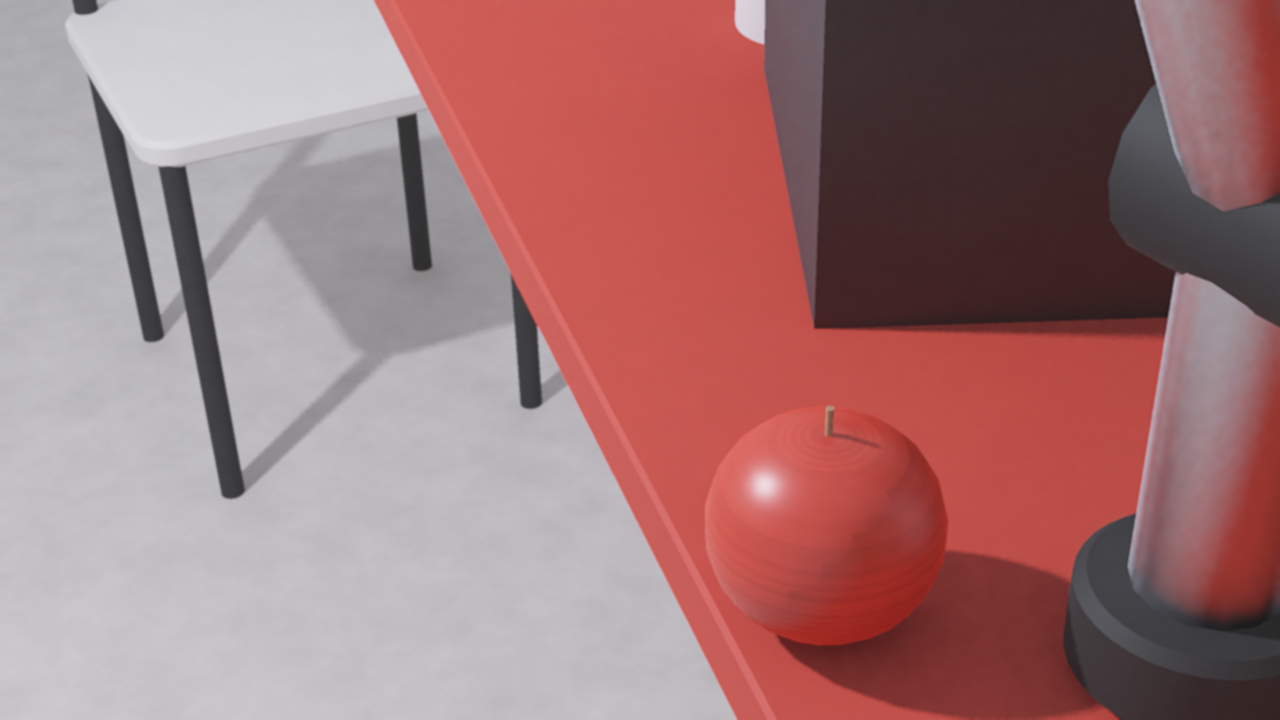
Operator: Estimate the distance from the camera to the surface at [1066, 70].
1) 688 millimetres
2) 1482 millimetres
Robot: 1) 688 millimetres
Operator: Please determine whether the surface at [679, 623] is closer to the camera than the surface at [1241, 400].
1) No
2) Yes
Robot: 1) No
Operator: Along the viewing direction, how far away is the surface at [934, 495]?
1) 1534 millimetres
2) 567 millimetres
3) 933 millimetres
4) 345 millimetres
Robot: 2) 567 millimetres
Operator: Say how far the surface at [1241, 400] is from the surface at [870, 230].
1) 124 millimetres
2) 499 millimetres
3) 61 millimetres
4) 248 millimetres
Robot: 4) 248 millimetres
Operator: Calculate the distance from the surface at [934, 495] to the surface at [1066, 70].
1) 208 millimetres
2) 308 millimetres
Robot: 1) 208 millimetres
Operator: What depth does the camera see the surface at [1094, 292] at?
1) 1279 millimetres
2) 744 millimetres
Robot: 2) 744 millimetres
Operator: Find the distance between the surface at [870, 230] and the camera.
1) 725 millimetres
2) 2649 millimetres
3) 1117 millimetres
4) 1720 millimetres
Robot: 1) 725 millimetres
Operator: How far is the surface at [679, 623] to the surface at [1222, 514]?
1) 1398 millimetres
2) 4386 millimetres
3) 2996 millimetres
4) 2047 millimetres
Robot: 1) 1398 millimetres
